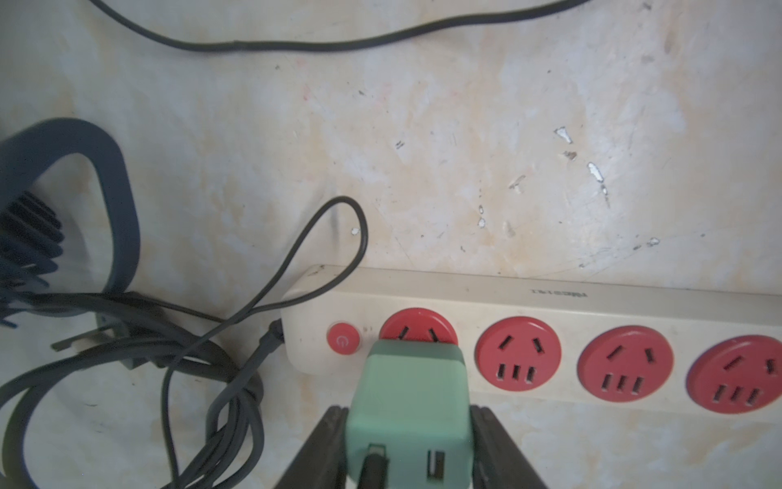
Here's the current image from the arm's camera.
Estimate the position of the power strip with respect to the gripper's fingertips: three numbers x, y, z in centimeters, camera axes x right, y down, z forward.
(11.9, -2.8, 1.4)
From the spot where the gripper fingertips meet, where is the green plug adapter? I want three numbers in centimeters, along the camera axes x right, y down, z forward.
(0.3, -0.6, -1.4)
